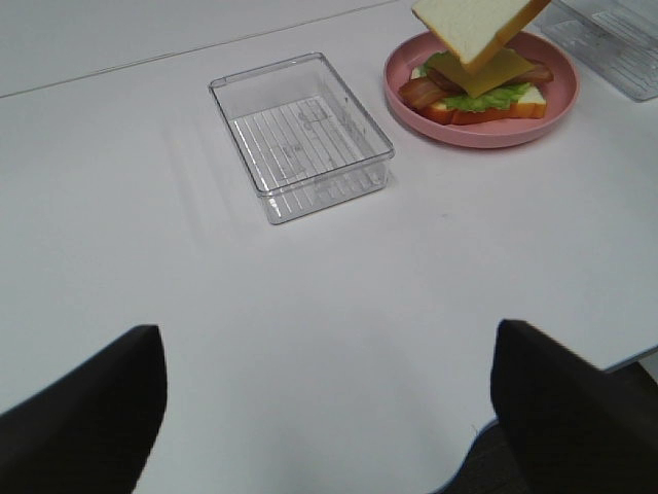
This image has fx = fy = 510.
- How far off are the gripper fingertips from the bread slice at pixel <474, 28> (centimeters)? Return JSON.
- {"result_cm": 44.2}
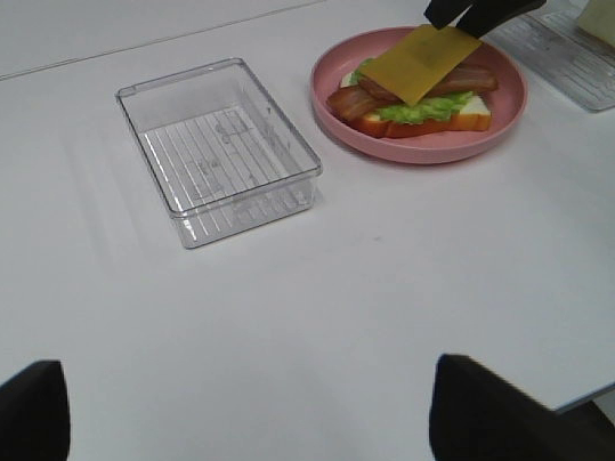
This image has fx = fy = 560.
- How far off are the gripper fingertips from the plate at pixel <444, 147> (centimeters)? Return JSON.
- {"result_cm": 43.6}
